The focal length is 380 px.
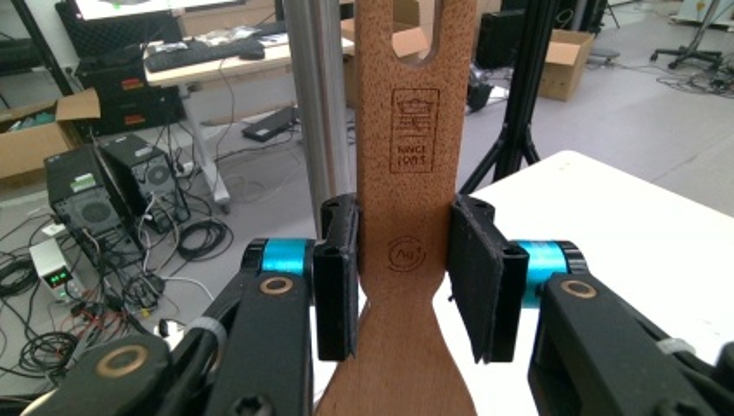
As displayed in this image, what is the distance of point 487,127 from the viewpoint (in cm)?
231.5

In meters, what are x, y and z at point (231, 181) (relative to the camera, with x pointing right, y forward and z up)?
(-0.689, 1.898, 0.136)

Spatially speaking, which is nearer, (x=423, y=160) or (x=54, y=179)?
(x=423, y=160)

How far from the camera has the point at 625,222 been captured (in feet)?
1.961

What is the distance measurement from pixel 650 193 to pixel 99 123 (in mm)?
2694

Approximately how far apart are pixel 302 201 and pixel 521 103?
3.342 ft

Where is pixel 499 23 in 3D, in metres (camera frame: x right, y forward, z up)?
(1.015, 2.873, 1.419)

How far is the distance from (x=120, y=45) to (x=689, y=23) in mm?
5498

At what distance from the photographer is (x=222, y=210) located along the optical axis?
170.6 cm

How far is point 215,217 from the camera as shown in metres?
1.662

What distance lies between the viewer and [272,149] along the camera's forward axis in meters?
2.147

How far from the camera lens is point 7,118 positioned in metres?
1.948

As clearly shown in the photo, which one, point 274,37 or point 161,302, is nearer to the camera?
point 161,302

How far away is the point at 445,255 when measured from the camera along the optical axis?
3.95 inches

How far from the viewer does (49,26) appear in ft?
6.912

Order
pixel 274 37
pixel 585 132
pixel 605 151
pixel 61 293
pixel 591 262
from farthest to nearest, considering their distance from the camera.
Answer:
pixel 585 132 → pixel 605 151 → pixel 274 37 → pixel 61 293 → pixel 591 262

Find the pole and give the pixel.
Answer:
(317, 96)

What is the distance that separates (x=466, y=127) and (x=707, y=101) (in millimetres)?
1713
